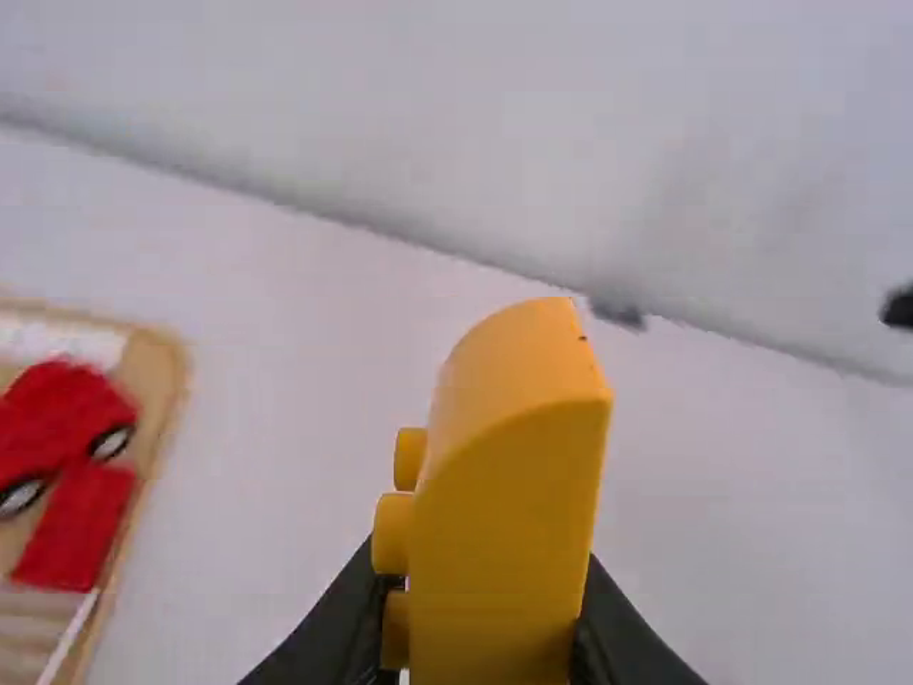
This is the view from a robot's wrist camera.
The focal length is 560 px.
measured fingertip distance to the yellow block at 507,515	32 mm
